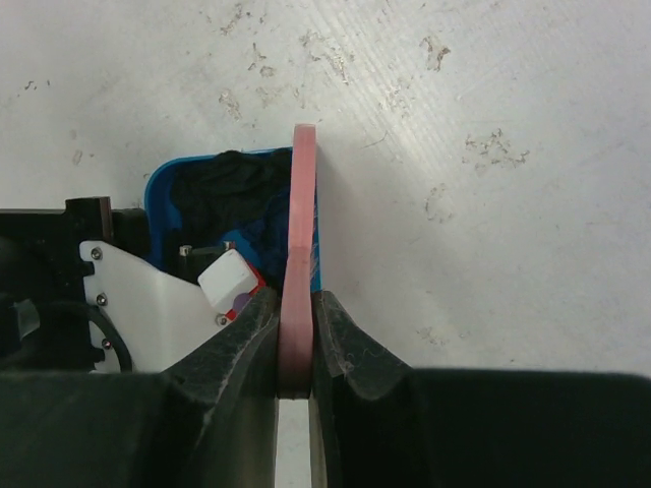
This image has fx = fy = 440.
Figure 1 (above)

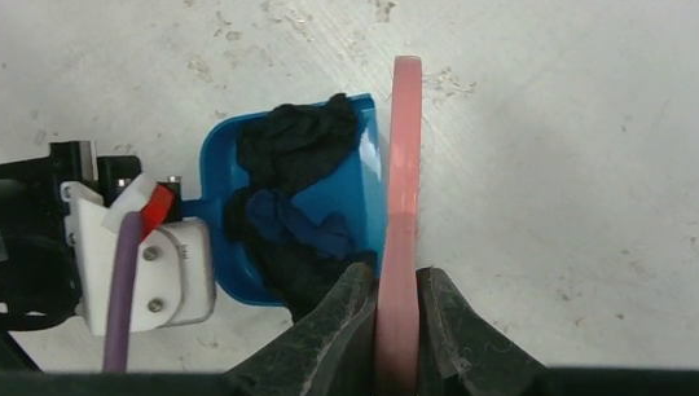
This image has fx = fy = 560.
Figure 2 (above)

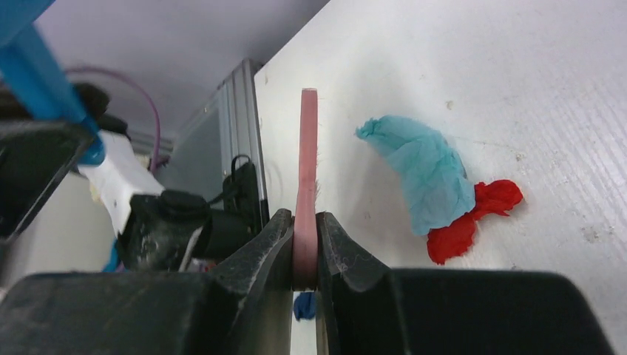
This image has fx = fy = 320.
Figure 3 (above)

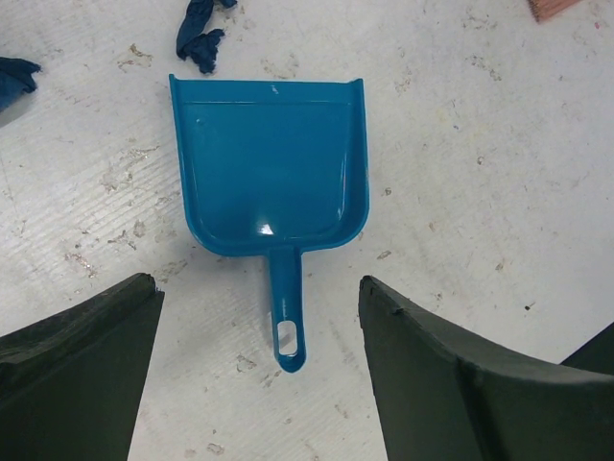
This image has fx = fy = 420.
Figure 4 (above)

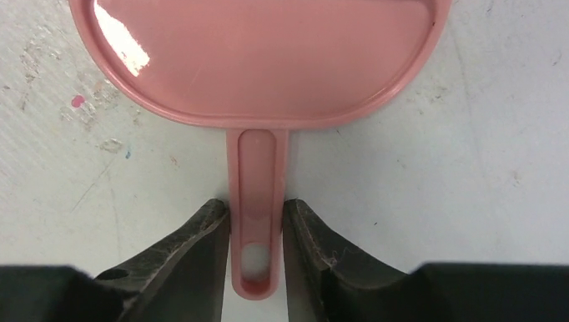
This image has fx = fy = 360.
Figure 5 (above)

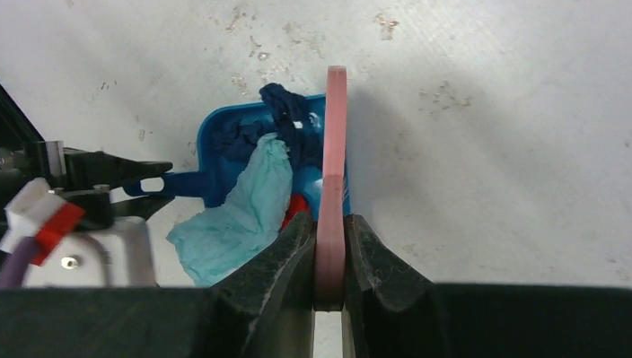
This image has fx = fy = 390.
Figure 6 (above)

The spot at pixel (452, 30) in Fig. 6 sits 27 centimetres from the camera.
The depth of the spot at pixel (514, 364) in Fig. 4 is 8 centimetres.
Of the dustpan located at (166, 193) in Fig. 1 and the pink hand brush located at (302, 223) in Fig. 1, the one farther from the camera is the dustpan.
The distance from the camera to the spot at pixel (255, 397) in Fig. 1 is 7 centimetres.
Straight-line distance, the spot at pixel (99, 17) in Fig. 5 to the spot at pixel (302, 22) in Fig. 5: 7 centimetres.
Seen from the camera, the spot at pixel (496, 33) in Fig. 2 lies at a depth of 38 centimetres.
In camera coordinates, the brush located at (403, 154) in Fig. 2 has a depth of 18 centimetres.
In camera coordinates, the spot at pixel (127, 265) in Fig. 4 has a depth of 25 centimetres.
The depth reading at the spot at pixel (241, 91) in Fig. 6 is 34 centimetres.
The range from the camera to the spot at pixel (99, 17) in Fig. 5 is 11 centimetres.
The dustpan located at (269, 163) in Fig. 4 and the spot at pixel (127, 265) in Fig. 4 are 11 centimetres apart.
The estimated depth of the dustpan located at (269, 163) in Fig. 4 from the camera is 27 centimetres.
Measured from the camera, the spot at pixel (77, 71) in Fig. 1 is 30 centimetres away.
